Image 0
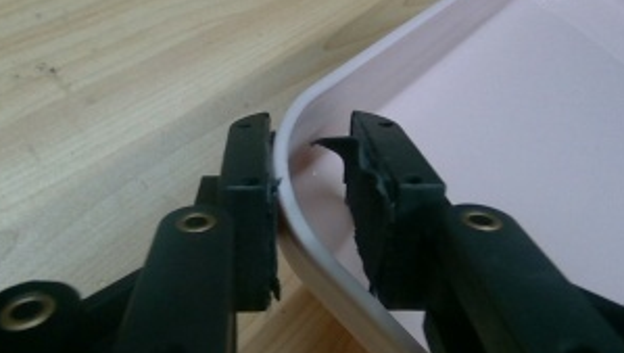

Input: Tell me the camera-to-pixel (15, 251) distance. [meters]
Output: Approximately 0.155 m.
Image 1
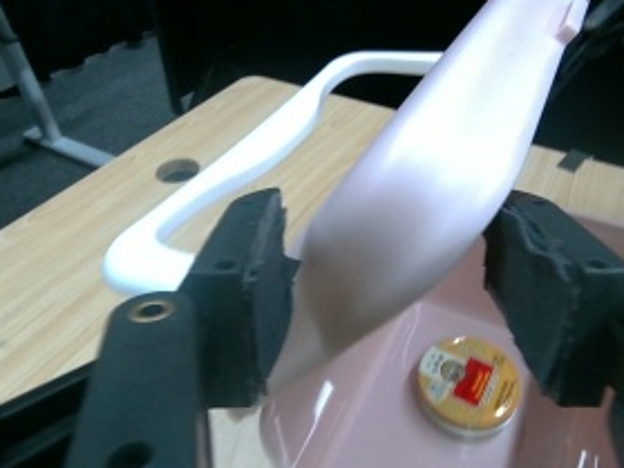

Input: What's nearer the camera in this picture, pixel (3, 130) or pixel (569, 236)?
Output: Pixel (569, 236), by the look of it.
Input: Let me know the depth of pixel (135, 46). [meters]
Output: Its depth is about 2.488 m.
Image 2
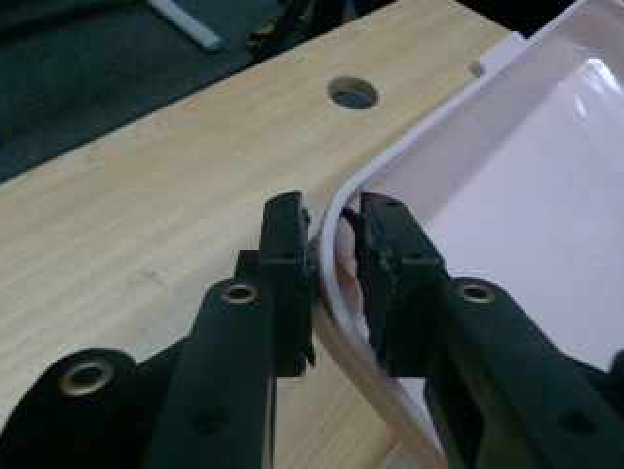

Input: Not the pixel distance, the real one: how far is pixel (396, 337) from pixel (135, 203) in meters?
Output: They're about 0.258 m apart.
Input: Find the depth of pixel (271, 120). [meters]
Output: Estimated at 0.366 m.
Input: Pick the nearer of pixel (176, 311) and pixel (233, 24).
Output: The nearer one is pixel (176, 311).
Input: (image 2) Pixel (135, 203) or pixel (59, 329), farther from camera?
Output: Pixel (135, 203) is farther.
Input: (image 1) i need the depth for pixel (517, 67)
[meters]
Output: Somewhere near 0.118 m.
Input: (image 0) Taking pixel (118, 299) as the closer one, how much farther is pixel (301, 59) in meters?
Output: Pixel (301, 59) sits 0.171 m further back.
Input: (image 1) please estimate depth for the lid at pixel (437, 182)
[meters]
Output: That's 0.091 m.
